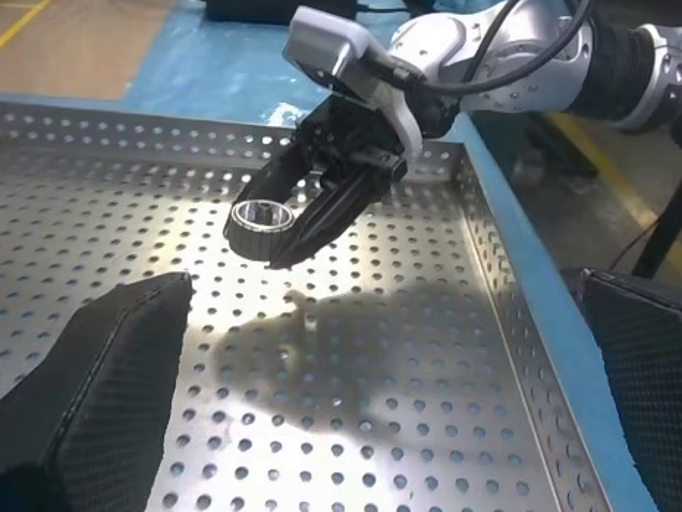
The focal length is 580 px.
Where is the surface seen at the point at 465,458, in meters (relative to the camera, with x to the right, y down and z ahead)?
(0.060, 0.097, 0.278)

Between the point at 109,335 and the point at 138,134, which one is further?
the point at 138,134

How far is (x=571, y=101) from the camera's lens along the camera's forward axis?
378mm

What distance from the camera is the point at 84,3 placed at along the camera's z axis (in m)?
0.74

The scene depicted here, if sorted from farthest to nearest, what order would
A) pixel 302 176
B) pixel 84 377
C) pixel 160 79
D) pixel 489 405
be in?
pixel 160 79
pixel 302 176
pixel 489 405
pixel 84 377

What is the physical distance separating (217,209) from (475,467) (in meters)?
0.25

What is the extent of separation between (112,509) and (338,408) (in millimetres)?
230

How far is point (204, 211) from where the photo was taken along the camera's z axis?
40.9 centimetres

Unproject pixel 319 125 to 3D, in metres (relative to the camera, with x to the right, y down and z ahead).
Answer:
(-0.013, -0.078, 0.344)

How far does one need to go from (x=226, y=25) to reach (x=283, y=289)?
50.5 centimetres

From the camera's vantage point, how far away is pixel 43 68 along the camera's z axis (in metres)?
0.56

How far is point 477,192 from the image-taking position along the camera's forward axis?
422 millimetres

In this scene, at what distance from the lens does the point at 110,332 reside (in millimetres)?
73

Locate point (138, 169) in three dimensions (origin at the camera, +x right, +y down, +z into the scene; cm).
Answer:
(-15.7, -6.7, 44.0)

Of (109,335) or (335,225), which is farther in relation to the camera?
(335,225)

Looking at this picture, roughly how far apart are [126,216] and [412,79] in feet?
0.72

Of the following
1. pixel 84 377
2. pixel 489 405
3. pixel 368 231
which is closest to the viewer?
pixel 84 377

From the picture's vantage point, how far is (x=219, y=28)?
2.358 ft

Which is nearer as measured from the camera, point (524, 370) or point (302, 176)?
point (524, 370)

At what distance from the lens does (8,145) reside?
44.3 centimetres

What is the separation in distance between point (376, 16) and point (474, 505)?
739 millimetres

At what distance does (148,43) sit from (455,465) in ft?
1.92

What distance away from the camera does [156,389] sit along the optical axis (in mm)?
83
